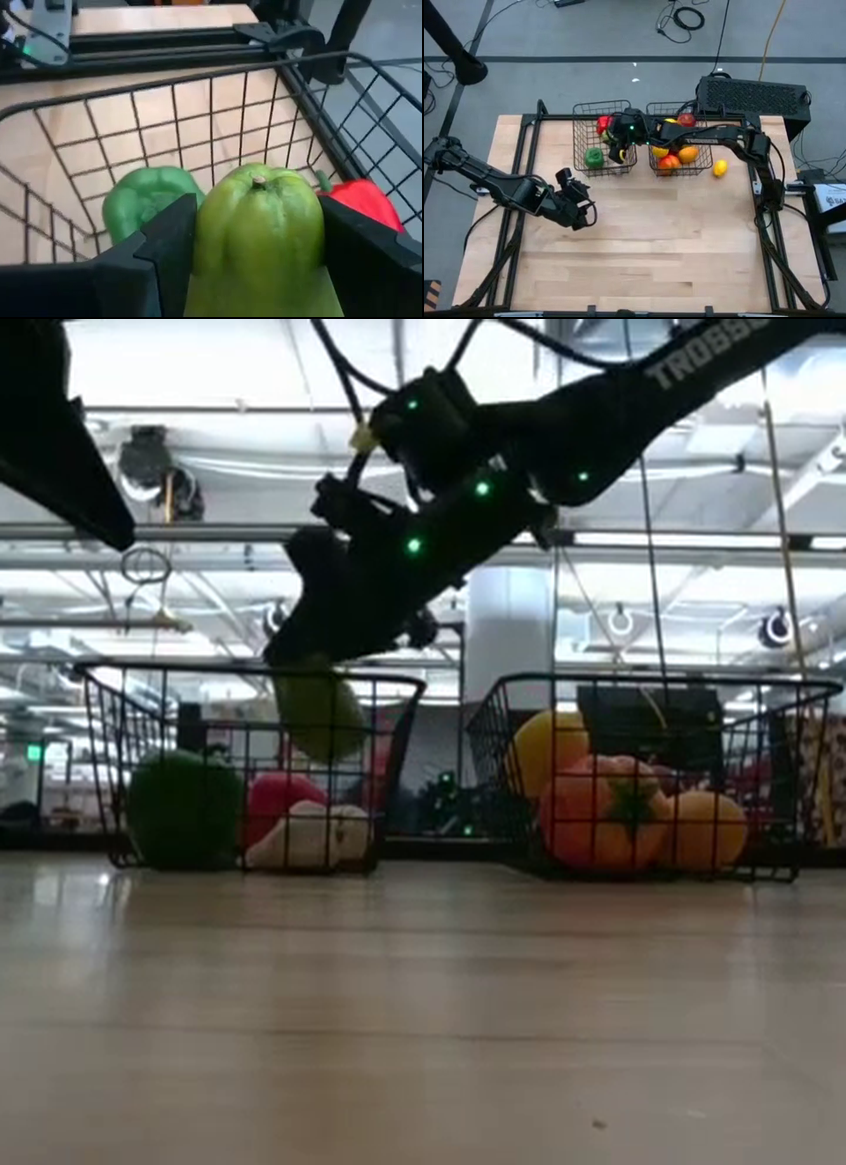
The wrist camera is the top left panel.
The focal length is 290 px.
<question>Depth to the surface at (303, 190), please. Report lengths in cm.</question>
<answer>8.6 cm.</answer>
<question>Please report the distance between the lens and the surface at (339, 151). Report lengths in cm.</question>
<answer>30.3 cm.</answer>
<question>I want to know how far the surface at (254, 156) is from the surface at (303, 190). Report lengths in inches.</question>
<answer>9.2 in.</answer>
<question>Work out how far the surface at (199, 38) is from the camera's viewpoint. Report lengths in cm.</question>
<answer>43.1 cm.</answer>
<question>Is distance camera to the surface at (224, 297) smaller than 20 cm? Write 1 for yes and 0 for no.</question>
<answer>1</answer>
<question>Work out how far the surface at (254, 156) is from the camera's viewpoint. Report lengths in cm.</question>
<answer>31.9 cm.</answer>
